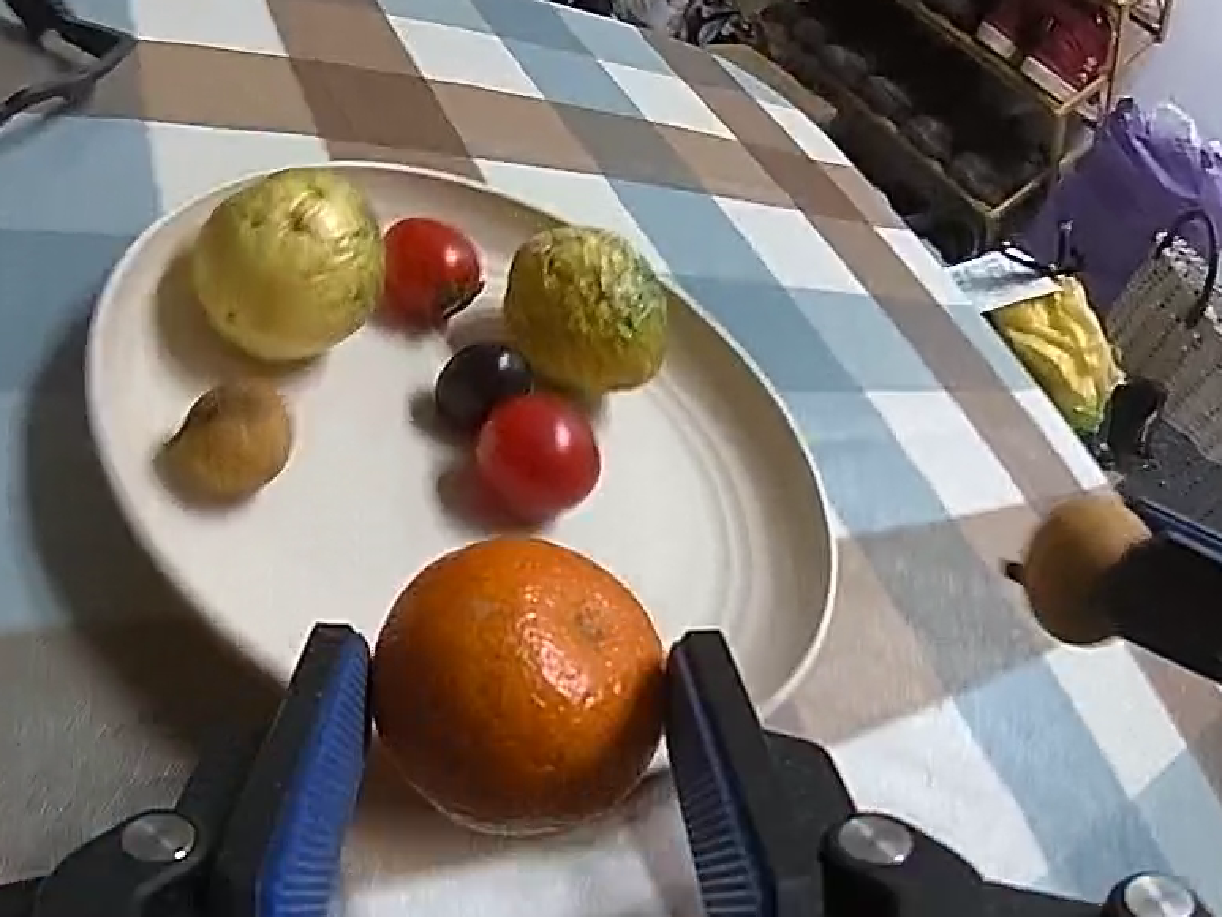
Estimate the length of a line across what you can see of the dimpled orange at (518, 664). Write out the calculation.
Real span ~ 4.2 cm
Edges: (512, 831), (524, 537)
Apparent span = sqrt((524 - 512)**2 + (831 - 537)**2) = 294 px
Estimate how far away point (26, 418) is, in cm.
23.4
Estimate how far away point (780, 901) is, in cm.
7.1
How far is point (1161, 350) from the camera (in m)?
1.096
